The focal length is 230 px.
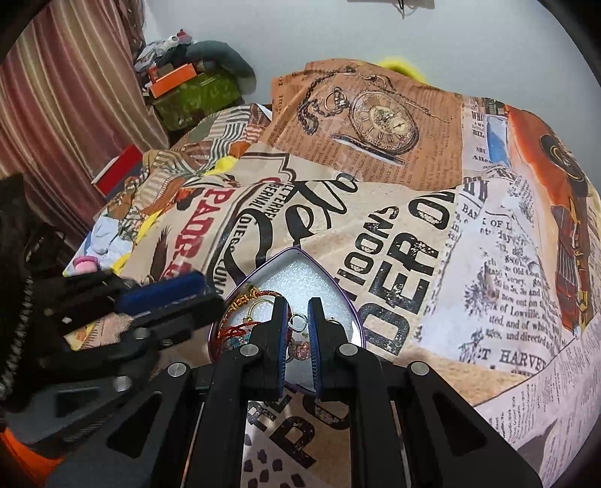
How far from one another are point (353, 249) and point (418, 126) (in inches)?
12.77

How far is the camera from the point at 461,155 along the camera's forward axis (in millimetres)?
309

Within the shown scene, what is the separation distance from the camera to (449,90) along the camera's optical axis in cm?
72.7

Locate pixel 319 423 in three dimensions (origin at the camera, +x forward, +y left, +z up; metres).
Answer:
(0.120, -0.017, -0.115)

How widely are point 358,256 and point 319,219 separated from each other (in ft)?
0.201

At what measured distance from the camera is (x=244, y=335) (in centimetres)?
14.3

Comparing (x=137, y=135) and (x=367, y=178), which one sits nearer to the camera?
(x=367, y=178)

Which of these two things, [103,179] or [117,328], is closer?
[117,328]

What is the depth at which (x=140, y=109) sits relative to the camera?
1124mm

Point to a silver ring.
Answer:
[298,322]

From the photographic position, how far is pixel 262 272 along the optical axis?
0.166 m

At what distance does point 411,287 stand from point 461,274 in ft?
0.153

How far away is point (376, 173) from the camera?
0.320 metres

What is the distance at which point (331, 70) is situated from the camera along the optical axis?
1.130 feet

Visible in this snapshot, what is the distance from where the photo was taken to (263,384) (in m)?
0.066

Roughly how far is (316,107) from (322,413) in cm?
41.6

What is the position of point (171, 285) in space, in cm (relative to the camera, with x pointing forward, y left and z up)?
(12.3, 7.2, -2.2)

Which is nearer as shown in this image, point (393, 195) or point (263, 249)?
point (263, 249)
